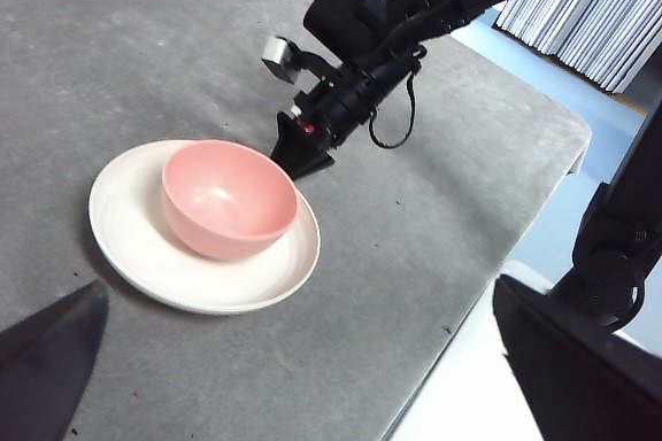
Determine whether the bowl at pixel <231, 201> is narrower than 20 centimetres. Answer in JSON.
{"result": true}
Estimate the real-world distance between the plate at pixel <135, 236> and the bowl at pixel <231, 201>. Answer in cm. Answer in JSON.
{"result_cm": 9.5}
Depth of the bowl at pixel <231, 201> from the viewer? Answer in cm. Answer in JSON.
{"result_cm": 50.3}
